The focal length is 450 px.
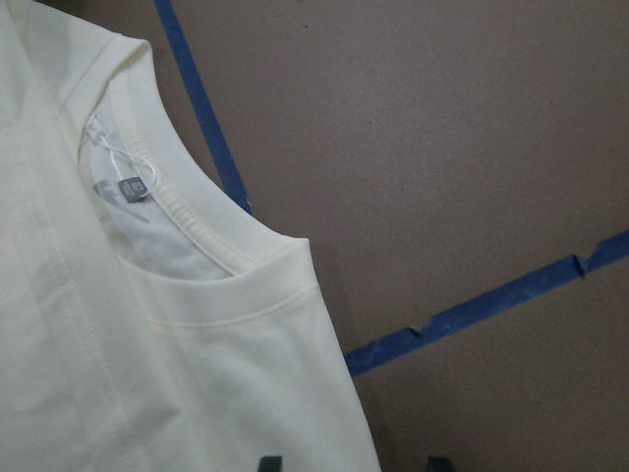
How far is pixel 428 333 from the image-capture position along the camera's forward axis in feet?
0.626

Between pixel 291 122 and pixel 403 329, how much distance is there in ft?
0.403

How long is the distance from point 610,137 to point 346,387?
0.555ft

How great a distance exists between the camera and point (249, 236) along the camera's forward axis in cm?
21.8

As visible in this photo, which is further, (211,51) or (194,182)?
(211,51)

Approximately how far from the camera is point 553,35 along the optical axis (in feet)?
0.787

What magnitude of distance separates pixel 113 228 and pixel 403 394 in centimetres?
16.1

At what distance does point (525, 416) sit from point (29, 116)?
298 mm

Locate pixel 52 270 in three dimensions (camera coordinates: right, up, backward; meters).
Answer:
(-0.130, -0.018, -0.224)

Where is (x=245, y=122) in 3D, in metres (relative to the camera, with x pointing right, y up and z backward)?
(-0.038, 0.061, -0.247)

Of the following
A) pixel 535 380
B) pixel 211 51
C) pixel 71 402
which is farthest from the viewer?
pixel 211 51

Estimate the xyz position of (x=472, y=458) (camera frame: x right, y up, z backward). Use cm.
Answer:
(5.9, -8.5, -17.2)

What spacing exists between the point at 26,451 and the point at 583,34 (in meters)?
0.333

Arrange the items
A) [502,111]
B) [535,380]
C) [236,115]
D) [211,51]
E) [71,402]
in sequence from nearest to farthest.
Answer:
1. [535,380]
2. [71,402]
3. [502,111]
4. [236,115]
5. [211,51]

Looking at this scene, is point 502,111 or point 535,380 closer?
point 535,380

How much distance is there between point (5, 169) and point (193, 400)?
164 millimetres

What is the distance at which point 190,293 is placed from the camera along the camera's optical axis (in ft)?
0.691

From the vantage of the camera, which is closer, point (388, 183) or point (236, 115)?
point (388, 183)

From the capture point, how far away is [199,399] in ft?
0.631

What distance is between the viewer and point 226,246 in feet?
0.714

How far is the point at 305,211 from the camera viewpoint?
22.1 cm

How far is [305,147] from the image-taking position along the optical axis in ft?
0.773

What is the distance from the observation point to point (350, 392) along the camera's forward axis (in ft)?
0.602
